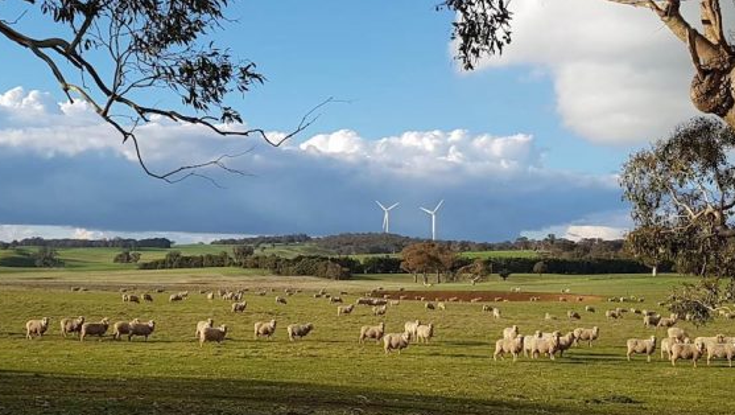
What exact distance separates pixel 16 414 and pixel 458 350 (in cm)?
2579

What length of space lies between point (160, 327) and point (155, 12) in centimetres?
3545

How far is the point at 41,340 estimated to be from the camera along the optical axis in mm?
37972

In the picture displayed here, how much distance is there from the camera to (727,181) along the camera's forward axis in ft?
84.6

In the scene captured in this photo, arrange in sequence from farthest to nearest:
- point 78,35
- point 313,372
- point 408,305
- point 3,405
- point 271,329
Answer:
point 408,305 → point 271,329 → point 313,372 → point 3,405 → point 78,35

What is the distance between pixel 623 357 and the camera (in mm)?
37139

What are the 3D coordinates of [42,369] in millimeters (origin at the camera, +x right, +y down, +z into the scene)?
(-10271, 5114, 25361)

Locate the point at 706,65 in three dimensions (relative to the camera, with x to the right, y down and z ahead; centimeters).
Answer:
(283, -119, 723)

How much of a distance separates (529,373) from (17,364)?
1751cm

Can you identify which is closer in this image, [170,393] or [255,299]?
[170,393]

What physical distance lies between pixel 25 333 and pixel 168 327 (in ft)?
27.5

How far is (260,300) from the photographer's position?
73.4 meters

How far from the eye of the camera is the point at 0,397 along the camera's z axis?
1707 centimetres

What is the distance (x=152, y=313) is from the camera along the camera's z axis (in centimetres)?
5654

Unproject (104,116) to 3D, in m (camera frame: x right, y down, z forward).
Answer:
(-3.74, -1.29, 11.50)

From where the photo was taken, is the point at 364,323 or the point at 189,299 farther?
the point at 189,299

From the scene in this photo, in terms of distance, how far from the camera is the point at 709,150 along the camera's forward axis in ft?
86.3

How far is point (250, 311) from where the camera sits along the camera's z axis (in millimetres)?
60478

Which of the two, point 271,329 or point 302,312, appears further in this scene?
point 302,312

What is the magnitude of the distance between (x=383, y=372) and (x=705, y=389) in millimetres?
10049

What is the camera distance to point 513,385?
25632mm

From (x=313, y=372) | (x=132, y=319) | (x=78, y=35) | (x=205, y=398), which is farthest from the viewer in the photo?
(x=132, y=319)

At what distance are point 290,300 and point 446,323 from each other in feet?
82.4
